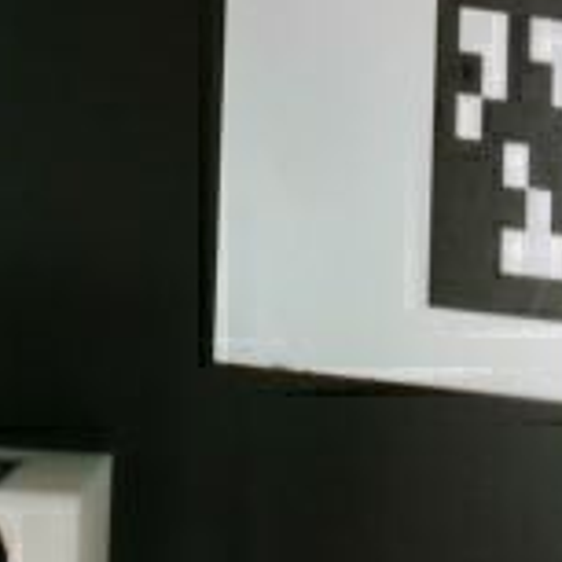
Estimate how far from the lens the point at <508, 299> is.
About 14.6 centimeters.
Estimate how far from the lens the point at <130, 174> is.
About 14.0 centimeters.
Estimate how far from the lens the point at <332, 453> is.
About 14.3 centimeters.
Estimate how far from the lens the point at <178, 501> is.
About 14.0 centimeters.
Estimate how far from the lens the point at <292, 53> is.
About 14.4 centimeters.
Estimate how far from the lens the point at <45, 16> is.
About 14.0 centimeters.
